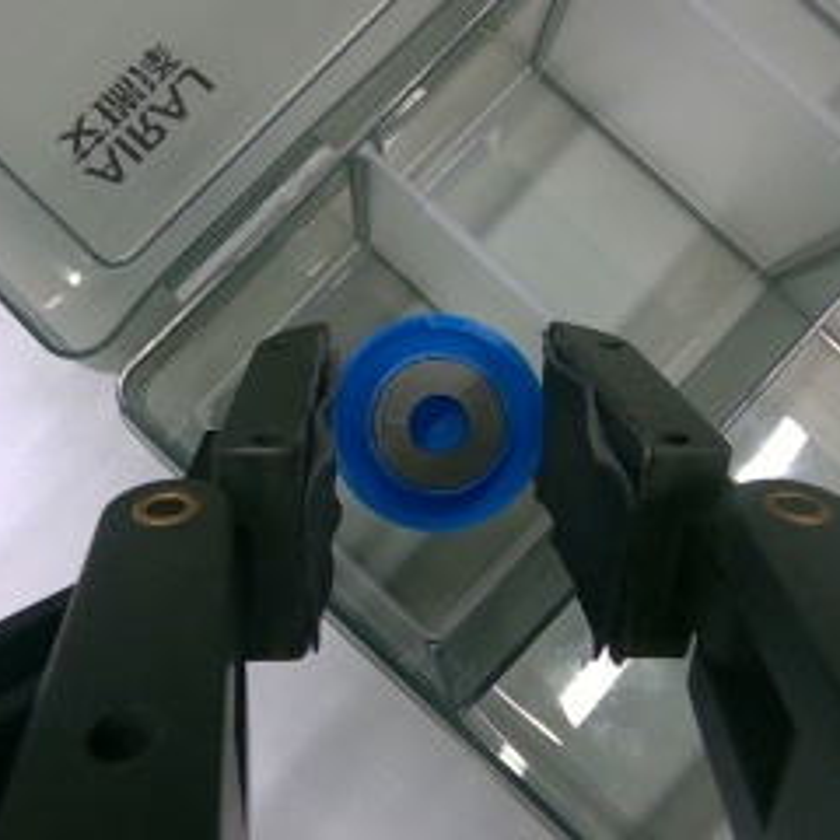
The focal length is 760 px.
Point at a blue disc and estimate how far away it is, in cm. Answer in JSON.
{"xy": [421, 341], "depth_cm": 9.6}
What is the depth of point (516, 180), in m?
0.148
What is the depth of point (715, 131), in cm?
12.6
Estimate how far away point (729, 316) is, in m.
0.147
